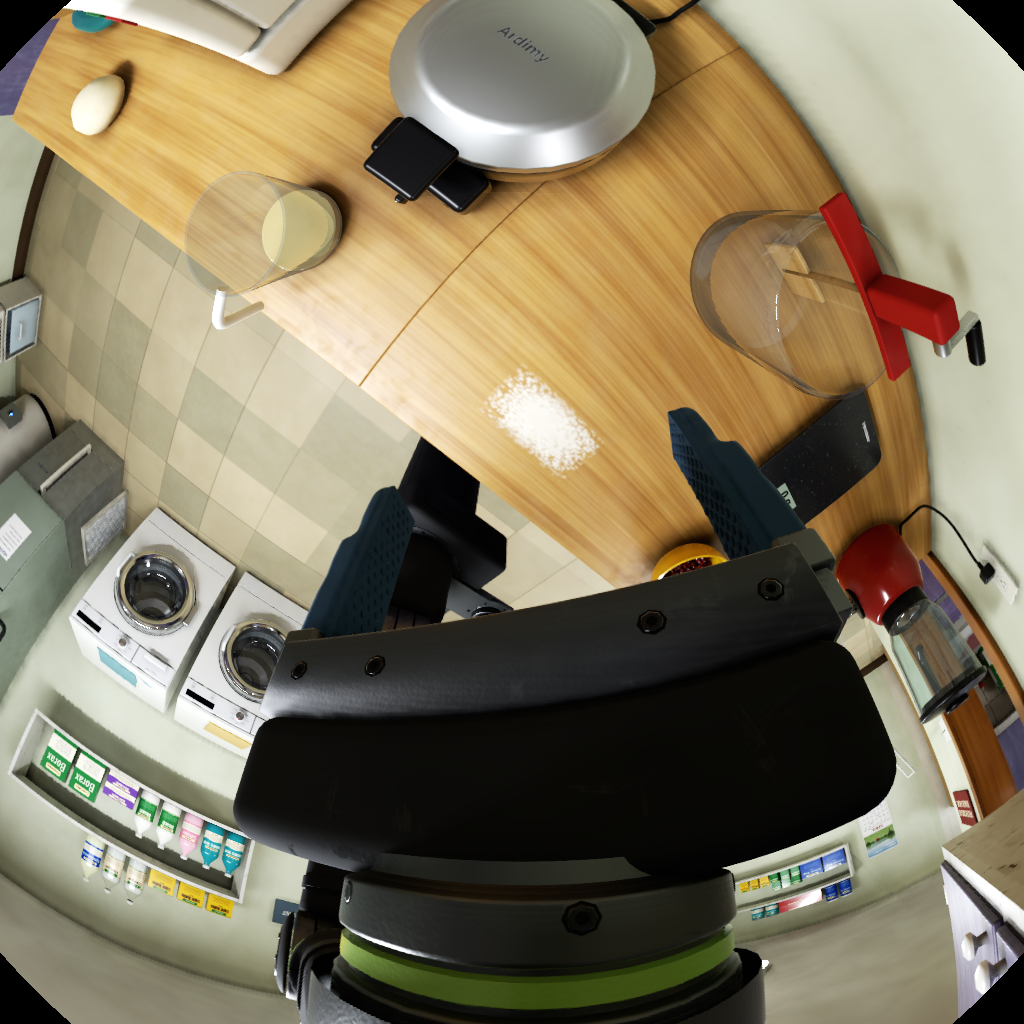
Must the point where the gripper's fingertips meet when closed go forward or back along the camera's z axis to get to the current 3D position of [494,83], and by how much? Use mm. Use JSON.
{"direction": "forward", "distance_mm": 26}

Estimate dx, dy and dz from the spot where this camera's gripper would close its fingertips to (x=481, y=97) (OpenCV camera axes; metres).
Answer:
(-0.030, -0.289, 0.034)

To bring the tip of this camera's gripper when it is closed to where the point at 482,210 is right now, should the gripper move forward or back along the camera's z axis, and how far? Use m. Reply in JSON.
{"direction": "forward", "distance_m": 0.180}

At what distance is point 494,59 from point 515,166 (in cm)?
9.8

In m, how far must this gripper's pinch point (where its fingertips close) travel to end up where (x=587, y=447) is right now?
0.363

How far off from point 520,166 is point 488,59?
10.0 centimetres

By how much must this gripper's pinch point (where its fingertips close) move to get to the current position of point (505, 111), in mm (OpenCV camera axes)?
(-12, -278, 42)

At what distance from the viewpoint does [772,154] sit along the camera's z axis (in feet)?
0.848

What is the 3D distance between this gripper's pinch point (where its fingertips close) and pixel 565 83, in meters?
0.302

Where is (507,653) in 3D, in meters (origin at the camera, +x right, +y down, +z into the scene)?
(-0.001, 0.023, 0.064)

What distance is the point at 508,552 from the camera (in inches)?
70.75

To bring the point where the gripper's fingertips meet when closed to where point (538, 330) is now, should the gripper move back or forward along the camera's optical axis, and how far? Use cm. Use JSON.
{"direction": "forward", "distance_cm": 25.9}

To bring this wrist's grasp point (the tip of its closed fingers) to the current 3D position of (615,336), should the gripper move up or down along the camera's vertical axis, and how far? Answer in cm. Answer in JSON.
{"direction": "up", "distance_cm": 17.8}

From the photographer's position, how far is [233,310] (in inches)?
44.21

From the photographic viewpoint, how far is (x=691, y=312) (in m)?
0.390

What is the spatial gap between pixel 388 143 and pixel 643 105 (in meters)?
0.207

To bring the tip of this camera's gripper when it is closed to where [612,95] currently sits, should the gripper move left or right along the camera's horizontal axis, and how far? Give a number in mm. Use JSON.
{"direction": "right", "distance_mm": 68}

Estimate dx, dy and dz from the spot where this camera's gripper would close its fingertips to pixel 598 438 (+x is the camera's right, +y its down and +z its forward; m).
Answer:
(0.100, -0.075, 0.337)

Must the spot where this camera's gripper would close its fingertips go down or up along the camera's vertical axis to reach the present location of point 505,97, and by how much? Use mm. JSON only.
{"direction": "up", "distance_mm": 288}

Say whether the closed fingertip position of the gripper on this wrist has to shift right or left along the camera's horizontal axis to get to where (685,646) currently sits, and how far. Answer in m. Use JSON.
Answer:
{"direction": "right", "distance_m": 0.018}
